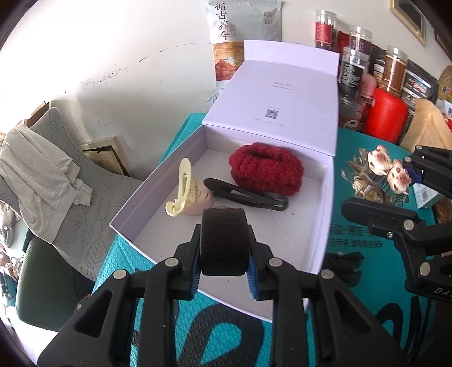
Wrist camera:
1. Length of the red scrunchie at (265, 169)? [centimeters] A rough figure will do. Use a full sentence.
The length of the red scrunchie at (265, 169) is about 12 cm.
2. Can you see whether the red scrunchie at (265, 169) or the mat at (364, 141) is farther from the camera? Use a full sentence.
Of the red scrunchie at (265, 169) and the mat at (364, 141), the one sitting further away is the mat.
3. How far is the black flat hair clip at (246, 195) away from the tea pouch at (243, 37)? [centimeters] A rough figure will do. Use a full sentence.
The actual distance between the black flat hair clip at (246, 195) and the tea pouch at (243, 37) is close to 44 cm.
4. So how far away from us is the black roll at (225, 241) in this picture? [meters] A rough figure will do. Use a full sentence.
The black roll at (225, 241) is at a depth of 0.09 m.
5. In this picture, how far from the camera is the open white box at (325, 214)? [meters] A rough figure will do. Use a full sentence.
From the viewpoint of this photo, the open white box at (325, 214) is 0.20 m away.
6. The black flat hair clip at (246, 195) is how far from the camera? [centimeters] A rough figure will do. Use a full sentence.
From the viewpoint of this photo, the black flat hair clip at (246, 195) is 27 cm away.
